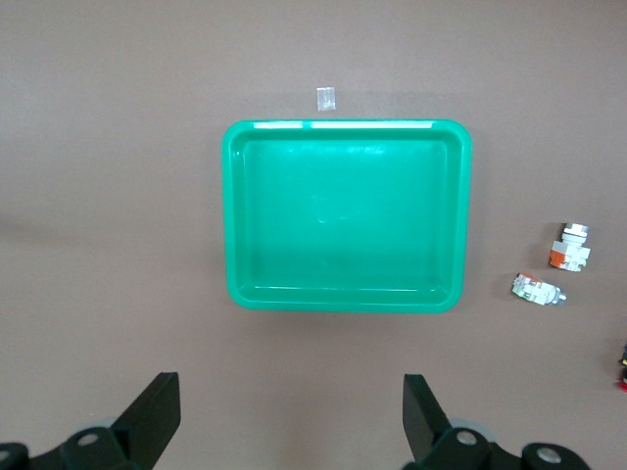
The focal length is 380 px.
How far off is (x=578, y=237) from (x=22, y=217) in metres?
0.81

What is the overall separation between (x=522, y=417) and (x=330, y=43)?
2.069 ft

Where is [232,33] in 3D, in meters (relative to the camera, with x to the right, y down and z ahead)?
(-0.112, -0.275, 0.504)

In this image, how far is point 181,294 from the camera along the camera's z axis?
58.7cm

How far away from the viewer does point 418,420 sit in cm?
12.6

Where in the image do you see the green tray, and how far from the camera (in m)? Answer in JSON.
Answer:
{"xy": [348, 215], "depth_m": 0.542}

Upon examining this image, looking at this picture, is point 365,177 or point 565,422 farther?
point 565,422

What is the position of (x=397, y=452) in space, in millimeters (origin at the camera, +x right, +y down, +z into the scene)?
(134, 354, 624)

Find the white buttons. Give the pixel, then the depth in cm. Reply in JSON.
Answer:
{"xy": [537, 291], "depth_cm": 53.4}

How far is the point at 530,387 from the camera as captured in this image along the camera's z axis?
1.918 ft

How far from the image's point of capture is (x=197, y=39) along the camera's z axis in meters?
0.51

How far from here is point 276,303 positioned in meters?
0.54

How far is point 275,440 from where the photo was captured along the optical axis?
2.080ft

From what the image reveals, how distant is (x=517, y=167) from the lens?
20.31 inches

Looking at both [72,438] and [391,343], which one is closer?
[72,438]

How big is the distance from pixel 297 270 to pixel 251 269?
6.9 cm

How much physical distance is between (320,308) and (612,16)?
0.53 metres

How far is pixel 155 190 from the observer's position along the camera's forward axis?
554 millimetres

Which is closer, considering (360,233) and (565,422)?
(360,233)
